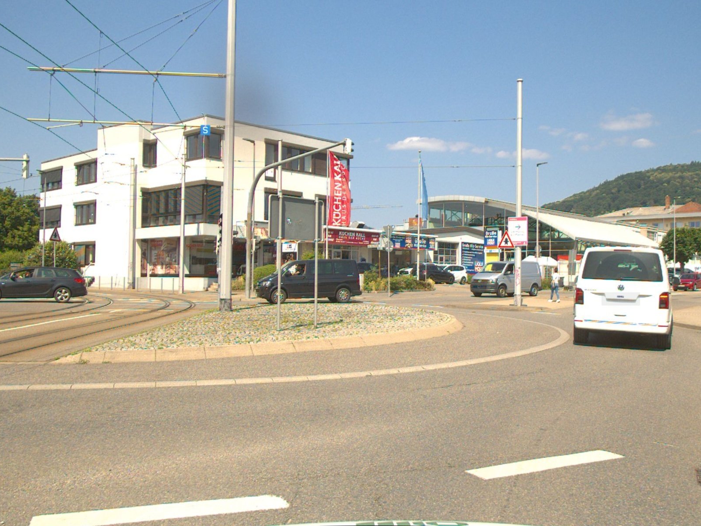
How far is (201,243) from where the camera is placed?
5285cm

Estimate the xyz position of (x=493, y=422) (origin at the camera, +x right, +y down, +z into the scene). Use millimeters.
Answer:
(1400, 1492, 6897)

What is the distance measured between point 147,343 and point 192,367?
230 cm

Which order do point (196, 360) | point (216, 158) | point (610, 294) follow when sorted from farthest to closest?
point (216, 158), point (610, 294), point (196, 360)

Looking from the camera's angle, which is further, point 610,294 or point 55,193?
point 55,193

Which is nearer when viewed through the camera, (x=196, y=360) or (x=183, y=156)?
(x=196, y=360)

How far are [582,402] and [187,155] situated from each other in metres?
45.6

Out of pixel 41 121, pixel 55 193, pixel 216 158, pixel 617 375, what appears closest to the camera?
pixel 617 375

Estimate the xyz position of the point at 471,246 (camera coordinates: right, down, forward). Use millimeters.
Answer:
(12090, -1578, 70255)

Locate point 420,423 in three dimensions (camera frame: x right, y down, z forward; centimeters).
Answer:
(69, 151, 697)

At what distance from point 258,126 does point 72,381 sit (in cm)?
4432

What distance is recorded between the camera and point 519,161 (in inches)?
1208

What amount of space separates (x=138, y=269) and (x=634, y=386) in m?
48.0

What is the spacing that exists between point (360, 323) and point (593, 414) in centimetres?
910

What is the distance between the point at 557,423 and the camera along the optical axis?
22.7 ft

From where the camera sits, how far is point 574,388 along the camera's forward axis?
9.01 metres

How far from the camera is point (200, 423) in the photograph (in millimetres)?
6937

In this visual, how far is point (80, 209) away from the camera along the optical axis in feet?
216

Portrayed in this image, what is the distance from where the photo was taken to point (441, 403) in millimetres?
7889

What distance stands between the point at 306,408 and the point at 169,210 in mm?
49363

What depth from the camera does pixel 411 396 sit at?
8.41m

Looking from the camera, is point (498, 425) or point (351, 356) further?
point (351, 356)

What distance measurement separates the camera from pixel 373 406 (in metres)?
7.71
